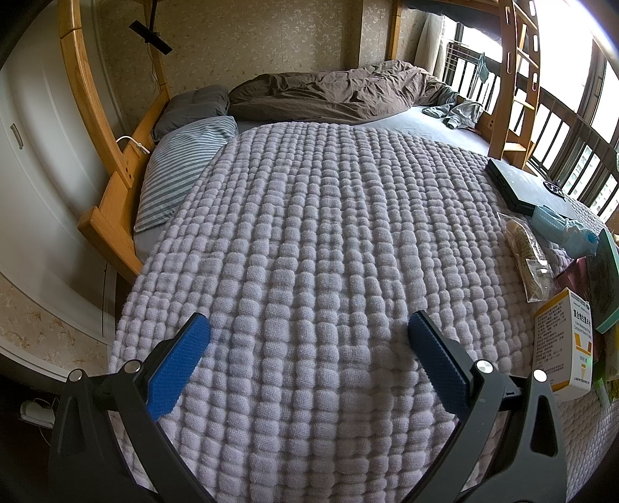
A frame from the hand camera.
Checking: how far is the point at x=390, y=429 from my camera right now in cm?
7.8
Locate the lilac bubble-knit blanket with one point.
x=317, y=240
